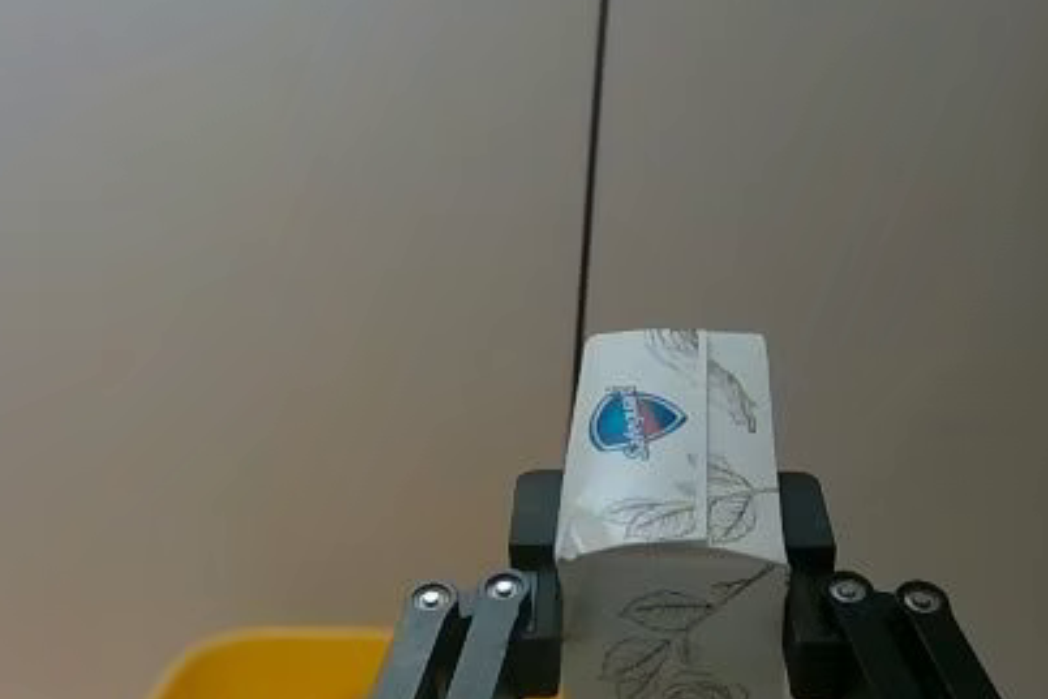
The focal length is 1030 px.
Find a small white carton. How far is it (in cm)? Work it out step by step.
Position in the image: (668, 535)
Edges: (558, 528), (780, 522)
Size in pixels = sqrt((780 - 558)^2 + (528 - 522)^2) = 222 px
Actual size: about 3.3 cm
Depth = focal length * actual size / size in pixels = 1030 * 3.3 / 222 = 15.3 cm
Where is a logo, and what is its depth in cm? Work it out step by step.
Position in the image: (629, 418)
Edges: (595, 411), (667, 435)
Size in pixels = sqrt((667 - 595)^2 + (435 - 411)^2) = 76 px
Actual size: about 1.2 cm
Depth = focal length * actual size / size in pixels = 1030 * 1.2 / 76 = 16.3 cm
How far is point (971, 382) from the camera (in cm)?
51.0
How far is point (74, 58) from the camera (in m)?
0.43
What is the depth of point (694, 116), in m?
0.48
